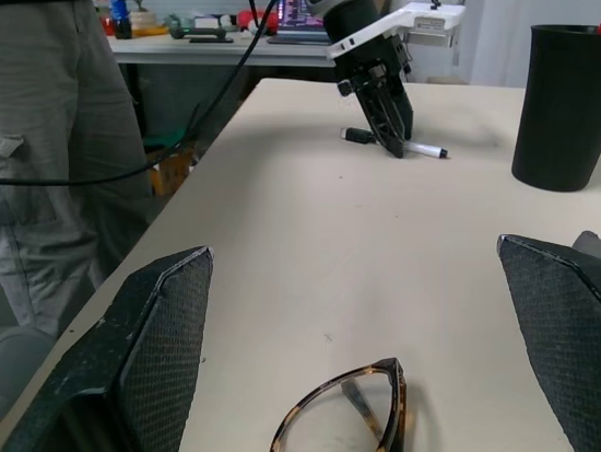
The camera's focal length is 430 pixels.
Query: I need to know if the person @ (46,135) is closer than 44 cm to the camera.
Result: no
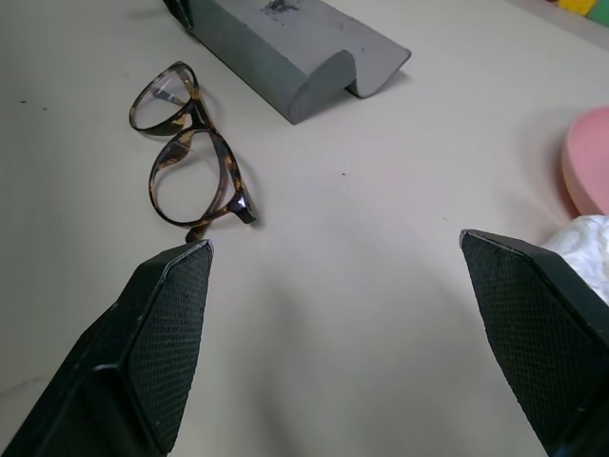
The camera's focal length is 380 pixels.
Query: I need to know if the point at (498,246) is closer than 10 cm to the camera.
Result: yes
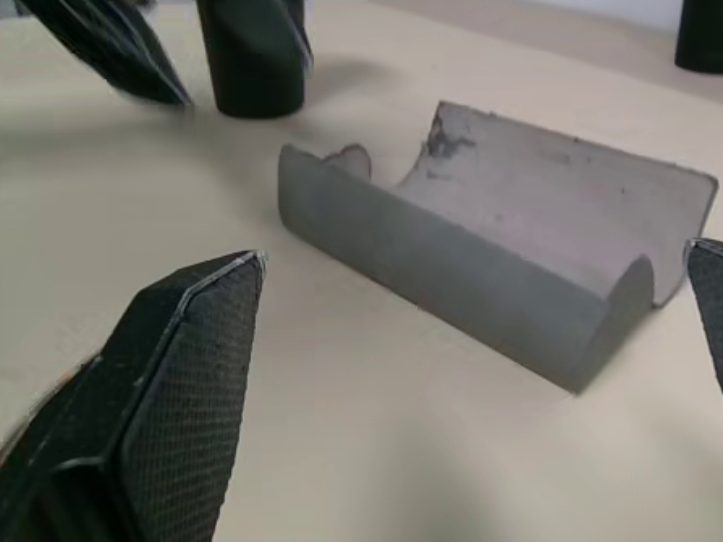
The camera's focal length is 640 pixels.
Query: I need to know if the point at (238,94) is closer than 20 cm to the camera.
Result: no
